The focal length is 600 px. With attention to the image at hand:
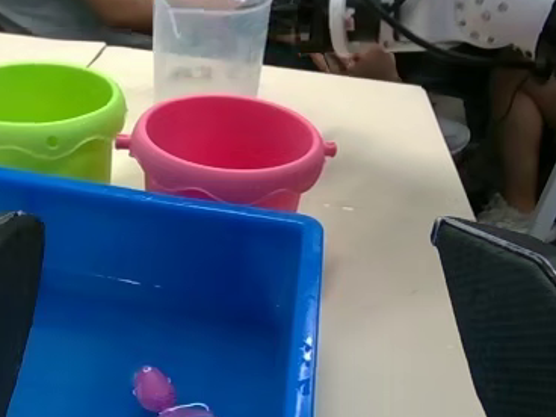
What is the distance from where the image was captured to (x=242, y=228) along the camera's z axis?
0.30 metres

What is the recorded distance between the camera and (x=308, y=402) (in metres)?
0.22

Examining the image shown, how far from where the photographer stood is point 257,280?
0.31 m

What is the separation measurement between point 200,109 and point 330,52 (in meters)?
0.14

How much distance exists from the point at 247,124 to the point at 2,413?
0.34 m

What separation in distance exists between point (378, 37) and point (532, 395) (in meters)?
0.41

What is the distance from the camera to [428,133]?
642 mm

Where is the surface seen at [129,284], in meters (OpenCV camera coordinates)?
(-0.083, 0.042, 0.326)

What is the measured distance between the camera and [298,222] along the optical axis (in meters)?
0.30

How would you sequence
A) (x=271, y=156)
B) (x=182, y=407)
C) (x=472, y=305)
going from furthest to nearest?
(x=271, y=156), (x=182, y=407), (x=472, y=305)

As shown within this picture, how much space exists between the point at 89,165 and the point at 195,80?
0.16 meters

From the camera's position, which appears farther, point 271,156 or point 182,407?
point 271,156

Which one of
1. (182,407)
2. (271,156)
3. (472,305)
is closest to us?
(472,305)

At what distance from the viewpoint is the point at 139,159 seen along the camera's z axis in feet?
1.12

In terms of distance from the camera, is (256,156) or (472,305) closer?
(472,305)

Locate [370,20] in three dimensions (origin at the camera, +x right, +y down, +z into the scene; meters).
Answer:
(0.068, -0.140, 0.450)

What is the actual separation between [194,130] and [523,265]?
13.66 inches

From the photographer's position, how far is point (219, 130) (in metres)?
0.41

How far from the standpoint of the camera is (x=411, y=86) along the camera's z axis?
0.75m

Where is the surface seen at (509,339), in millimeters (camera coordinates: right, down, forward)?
(29, 17, 79)

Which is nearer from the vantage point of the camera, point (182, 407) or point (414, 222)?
point (182, 407)

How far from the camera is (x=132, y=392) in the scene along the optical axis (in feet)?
0.94

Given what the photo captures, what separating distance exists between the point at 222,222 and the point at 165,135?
0.11m
